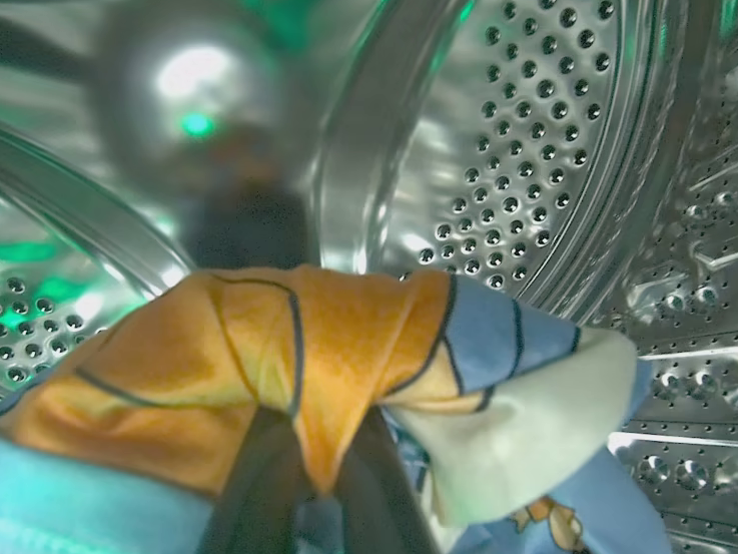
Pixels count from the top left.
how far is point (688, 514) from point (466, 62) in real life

10.0 inches.

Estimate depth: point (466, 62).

10.8 inches.

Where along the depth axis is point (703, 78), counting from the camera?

10.4 inches.

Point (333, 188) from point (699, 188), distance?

7.9 inches.

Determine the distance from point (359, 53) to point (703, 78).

7.2 inches.

